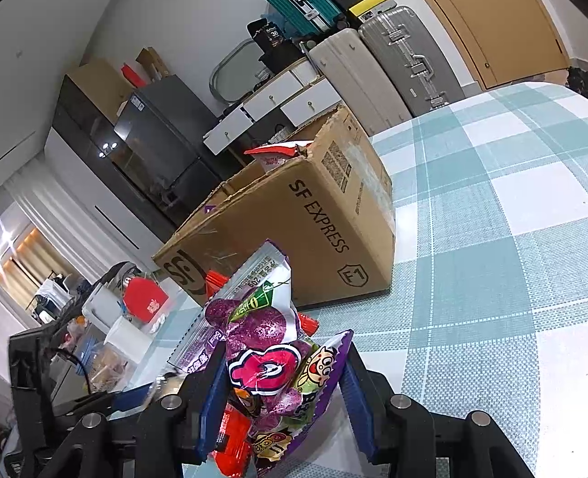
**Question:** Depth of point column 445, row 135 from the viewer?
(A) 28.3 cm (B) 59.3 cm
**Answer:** A

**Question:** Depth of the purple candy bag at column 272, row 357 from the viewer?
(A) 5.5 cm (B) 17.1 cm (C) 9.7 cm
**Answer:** C

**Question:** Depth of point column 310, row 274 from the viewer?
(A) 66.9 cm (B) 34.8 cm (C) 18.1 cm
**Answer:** C

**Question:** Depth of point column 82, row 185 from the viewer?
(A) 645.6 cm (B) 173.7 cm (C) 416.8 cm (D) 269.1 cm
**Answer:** D

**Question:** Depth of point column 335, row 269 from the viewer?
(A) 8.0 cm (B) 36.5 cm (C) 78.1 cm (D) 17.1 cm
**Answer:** D

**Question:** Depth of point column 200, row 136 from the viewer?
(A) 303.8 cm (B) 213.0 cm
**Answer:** B

